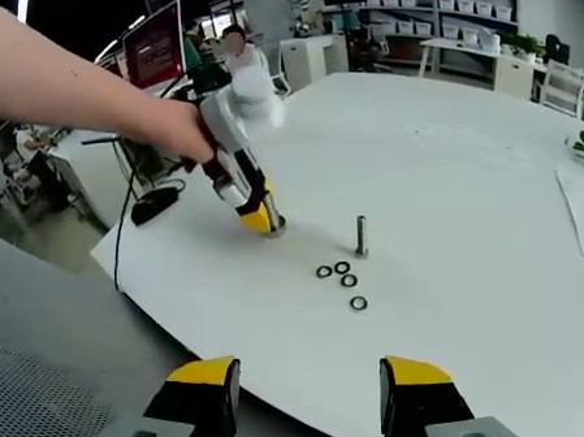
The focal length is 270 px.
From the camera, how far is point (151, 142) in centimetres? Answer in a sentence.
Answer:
Looking through the camera, point (151, 142) is about 24.9 centimeters away.
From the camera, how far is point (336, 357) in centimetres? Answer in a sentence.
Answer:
Looking through the camera, point (336, 357) is about 24.0 centimeters away.
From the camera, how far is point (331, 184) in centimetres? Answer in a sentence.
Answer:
Looking through the camera, point (331, 184) is about 45.7 centimeters away.
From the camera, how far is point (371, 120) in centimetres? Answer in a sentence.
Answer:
Looking through the camera, point (371, 120) is about 64.0 centimeters away.
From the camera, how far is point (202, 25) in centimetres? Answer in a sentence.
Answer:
Looking through the camera, point (202, 25) is about 420.5 centimeters away.
